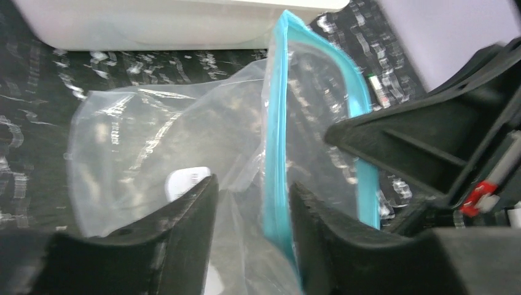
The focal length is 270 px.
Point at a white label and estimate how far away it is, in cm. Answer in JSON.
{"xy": [183, 178], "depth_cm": 35.8}
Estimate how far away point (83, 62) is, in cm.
34.4
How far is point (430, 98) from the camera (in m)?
0.157
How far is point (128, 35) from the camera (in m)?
0.327
